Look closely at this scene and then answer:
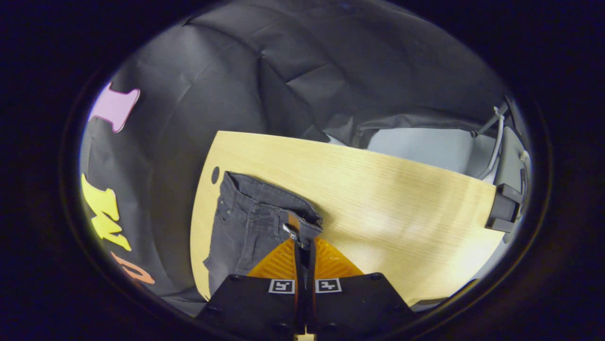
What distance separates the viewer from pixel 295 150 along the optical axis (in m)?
0.227

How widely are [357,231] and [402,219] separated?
5.2 centimetres

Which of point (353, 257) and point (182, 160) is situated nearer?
point (353, 257)

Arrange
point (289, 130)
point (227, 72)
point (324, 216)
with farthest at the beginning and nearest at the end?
1. point (289, 130)
2. point (227, 72)
3. point (324, 216)

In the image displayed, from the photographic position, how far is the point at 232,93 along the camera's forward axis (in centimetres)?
46.3

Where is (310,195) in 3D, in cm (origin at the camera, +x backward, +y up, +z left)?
(-19.3, -3.1, -0.9)

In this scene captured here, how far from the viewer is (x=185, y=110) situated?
371 mm

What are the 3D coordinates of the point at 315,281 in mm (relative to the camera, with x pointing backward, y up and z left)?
(-63, -66, -7)

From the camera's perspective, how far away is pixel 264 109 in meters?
0.591

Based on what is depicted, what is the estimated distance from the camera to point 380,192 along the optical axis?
0.476ft

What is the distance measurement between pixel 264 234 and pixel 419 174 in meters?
0.220

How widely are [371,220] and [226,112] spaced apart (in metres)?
0.602

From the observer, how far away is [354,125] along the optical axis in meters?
0.862

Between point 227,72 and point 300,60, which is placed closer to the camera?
point 227,72

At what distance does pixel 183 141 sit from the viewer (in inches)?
16.18

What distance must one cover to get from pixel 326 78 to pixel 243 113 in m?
0.418

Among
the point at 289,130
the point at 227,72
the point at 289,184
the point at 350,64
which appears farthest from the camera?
the point at 289,130

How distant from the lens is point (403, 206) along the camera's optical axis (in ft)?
0.417

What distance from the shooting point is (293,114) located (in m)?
0.753

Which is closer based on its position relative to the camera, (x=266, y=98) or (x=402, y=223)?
(x=402, y=223)

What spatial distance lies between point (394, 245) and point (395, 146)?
806 mm

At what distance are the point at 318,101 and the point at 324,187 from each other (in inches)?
28.01

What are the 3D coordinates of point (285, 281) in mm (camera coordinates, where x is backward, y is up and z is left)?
(-64, -67, 10)
